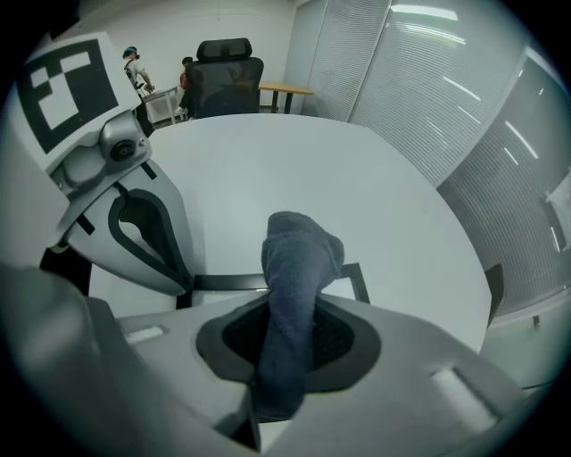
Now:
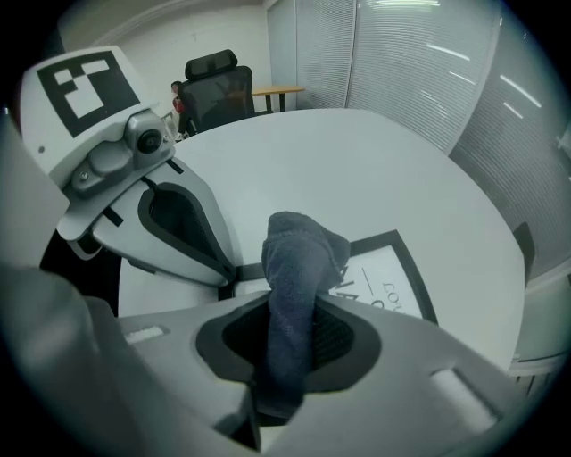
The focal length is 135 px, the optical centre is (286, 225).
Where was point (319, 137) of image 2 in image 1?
[312, 149]
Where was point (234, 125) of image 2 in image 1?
[232, 118]
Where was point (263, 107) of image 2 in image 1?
[269, 102]
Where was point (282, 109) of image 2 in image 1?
[286, 109]
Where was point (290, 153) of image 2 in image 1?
[278, 162]
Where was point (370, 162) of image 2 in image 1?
[355, 186]
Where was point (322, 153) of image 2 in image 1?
[309, 169]
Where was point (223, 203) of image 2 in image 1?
[199, 204]
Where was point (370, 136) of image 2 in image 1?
[364, 157]
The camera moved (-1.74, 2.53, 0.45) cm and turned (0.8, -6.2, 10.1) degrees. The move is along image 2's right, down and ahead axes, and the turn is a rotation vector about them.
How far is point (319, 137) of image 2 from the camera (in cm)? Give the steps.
Match in image 1: (312, 149)
Lens distortion: too large to triangulate
Depth ≈ 28.7 cm
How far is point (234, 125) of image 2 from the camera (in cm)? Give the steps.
Match in image 1: (232, 118)
Lens distortion: too large to triangulate
Depth ≈ 39.4 cm
